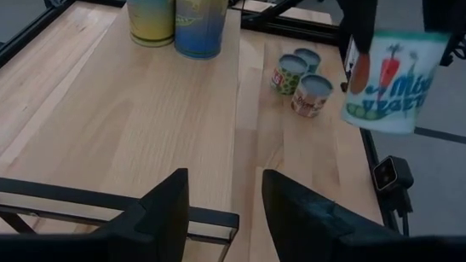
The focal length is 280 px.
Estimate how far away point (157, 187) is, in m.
0.085
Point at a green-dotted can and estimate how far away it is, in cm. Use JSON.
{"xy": [290, 69], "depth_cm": 54.4}
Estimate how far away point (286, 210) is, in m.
0.082
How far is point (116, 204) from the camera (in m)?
0.199
